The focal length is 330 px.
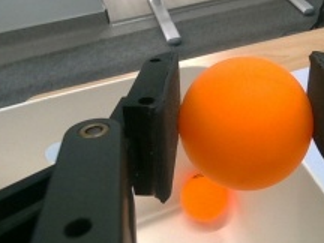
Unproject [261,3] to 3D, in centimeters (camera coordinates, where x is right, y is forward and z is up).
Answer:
(58.9, 182.8, 70.1)

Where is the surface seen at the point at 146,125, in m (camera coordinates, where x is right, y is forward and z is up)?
(-0.004, 0.084, -0.001)

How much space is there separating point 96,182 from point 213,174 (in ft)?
0.18

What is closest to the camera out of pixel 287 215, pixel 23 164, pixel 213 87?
pixel 213 87

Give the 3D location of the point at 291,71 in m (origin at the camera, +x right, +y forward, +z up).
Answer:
(0.187, 0.443, 0.073)

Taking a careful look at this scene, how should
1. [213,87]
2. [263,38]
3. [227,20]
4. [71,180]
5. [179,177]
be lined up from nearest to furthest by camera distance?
1. [71,180]
2. [213,87]
3. [179,177]
4. [263,38]
5. [227,20]

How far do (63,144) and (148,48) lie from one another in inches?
62.17

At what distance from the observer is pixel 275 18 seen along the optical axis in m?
1.71

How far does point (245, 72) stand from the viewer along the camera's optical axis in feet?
0.34

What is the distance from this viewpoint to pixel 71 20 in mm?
1734

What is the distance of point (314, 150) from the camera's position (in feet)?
1.06

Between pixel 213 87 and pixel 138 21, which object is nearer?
pixel 213 87

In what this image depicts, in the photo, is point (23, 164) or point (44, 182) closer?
point (44, 182)

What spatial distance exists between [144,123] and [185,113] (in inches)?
1.15

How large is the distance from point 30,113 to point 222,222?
0.579 feet

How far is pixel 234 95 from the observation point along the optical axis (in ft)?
0.33

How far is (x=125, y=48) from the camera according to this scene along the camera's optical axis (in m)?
1.63

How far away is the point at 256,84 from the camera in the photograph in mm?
100

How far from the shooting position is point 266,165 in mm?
100

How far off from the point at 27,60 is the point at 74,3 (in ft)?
1.19

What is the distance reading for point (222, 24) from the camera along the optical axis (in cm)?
170.0

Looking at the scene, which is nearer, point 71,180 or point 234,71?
point 71,180

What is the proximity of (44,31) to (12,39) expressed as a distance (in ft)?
0.49
